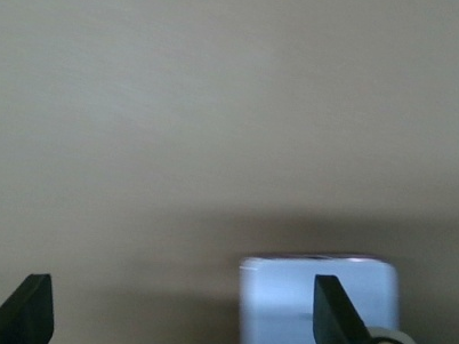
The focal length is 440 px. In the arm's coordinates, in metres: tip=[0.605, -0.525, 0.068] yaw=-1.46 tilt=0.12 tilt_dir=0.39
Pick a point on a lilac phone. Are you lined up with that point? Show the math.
Lilac phone: at (282, 318)
Going straight down, the gripper lands at: (198, 234)
Offset right in the picture ≈ 0.040 m
Offset up in the picture ≈ -0.028 m
Picture right, in the arm's axes = (cos(yaw), sin(yaw)) = (cos(-1.46), sin(-1.46)) = (0.111, -0.994)
Picture up, in the arm's axes = (-sin(yaw), cos(yaw)) = (0.994, 0.111)
Move = offset right × picture right + offset up × picture up = 0.040 × (0.111, -0.994) + (-0.028) × (0.994, 0.111) = (-0.023, -0.043) m
Target = tip + move = (0.605, -0.525) + (-0.023, -0.043) = (0.582, -0.568) m
Distance to move = √((-0.023)² + (-0.043)²) = 0.049 m
Lined up (within 0.02 m)? 0.049 ≥ 0.02, so no
